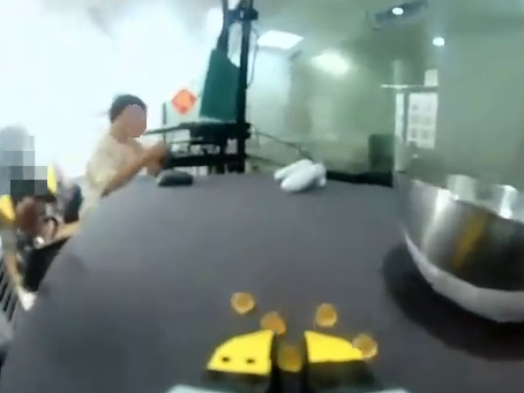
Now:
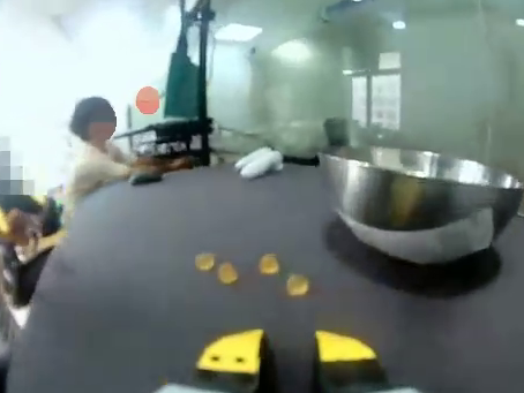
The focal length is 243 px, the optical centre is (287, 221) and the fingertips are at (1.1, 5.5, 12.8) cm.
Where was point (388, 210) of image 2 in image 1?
[460, 249]
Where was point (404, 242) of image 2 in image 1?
[469, 289]
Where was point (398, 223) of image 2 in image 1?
[468, 266]
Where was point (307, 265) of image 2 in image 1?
[346, 298]
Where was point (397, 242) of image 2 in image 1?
[462, 288]
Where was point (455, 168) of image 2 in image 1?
out of view
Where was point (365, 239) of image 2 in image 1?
[429, 281]
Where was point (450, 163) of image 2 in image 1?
out of view
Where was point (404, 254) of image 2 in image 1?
[466, 302]
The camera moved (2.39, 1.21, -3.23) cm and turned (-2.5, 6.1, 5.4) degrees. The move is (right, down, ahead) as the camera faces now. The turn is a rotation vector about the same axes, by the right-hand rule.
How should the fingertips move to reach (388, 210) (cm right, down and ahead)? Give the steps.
Match in image 1: (460, 249)
Lens distortion: too large to triangulate
Estimated depth ≈ 14.7 cm
Right of the camera ≈ 6.5 cm
Down from the camera ≈ -0.7 cm
From the fingertips = (right, down, depth) − fingertips = (6.5, -0.7, 14.7) − (1.1, 5.5, 12.8) = (5.4, -6.2, 1.9) cm
Would closing now pinch that exact spot? no
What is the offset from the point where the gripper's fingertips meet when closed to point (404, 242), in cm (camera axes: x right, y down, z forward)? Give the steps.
Match in image 1: (469, 289)
Lens distortion: too large to triangulate
Estimated depth ≈ 15.6 cm
Right of the camera ≈ 8.2 cm
Down from the camera ≈ 1.5 cm
From the fingertips = (right, down, depth) − fingertips = (8.2, 1.5, 15.6) − (1.1, 5.5, 12.8) = (7.1, -4.0, 2.8) cm
Would closing now pinch that exact spot? no
